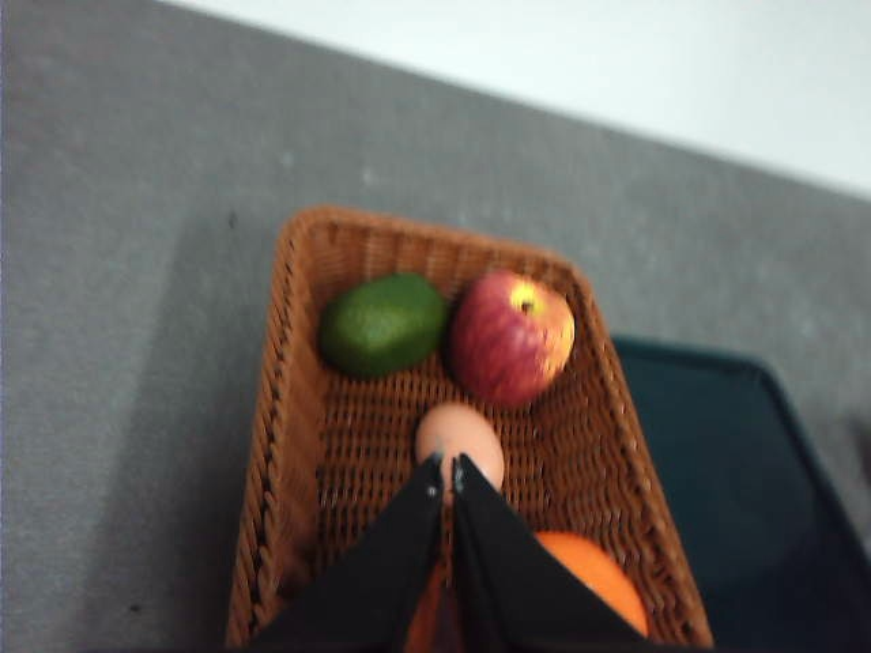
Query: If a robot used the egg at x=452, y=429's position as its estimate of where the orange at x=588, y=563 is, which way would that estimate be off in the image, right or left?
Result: left
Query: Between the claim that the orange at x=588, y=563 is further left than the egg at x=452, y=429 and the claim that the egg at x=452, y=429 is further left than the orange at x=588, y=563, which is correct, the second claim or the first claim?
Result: the second claim
